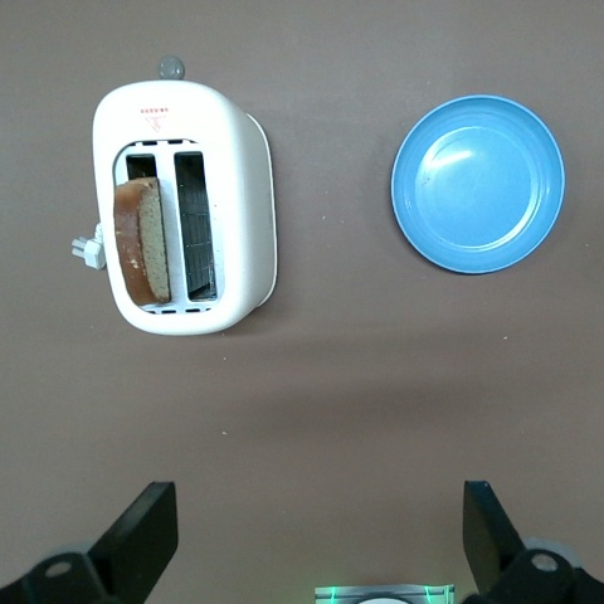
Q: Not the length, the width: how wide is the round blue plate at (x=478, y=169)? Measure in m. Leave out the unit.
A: 0.198
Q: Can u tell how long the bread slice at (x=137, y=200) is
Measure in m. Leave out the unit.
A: 0.099
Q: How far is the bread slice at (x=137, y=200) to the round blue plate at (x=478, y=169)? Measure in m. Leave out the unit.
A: 0.375
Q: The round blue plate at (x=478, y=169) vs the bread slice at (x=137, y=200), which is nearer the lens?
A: bread slice
